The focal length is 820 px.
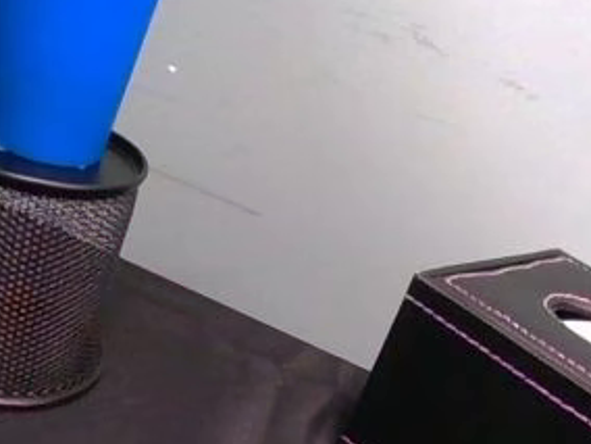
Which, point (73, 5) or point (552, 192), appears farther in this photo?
point (552, 192)

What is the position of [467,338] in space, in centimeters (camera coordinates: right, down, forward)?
(6.4, 4.4, 30.7)

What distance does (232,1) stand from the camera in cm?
67.0

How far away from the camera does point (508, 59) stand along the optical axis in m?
0.615

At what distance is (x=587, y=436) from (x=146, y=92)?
1.724ft

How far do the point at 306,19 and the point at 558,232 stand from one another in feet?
0.828

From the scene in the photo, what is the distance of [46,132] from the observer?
0.978 ft

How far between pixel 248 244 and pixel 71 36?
449 mm

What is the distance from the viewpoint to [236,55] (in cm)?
68.0

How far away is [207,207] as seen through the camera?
0.724m

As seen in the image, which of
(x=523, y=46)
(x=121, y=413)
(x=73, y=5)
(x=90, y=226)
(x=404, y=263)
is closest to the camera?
(x=73, y=5)

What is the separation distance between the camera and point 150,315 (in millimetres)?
414

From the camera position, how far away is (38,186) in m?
0.282

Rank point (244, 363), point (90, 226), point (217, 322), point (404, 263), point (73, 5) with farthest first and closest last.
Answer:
point (404, 263) > point (217, 322) > point (244, 363) > point (90, 226) > point (73, 5)

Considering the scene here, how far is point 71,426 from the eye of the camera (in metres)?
0.318

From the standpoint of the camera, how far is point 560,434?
0.285m

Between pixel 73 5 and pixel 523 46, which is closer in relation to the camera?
pixel 73 5

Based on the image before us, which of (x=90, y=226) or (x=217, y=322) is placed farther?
(x=217, y=322)

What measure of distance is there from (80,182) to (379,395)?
148 millimetres

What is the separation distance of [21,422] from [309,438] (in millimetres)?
125

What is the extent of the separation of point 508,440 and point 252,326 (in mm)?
172

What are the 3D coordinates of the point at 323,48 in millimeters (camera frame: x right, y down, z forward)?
(21, -132, 657)

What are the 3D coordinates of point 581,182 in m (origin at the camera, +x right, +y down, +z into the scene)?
(0.211, -0.028, 0.621)
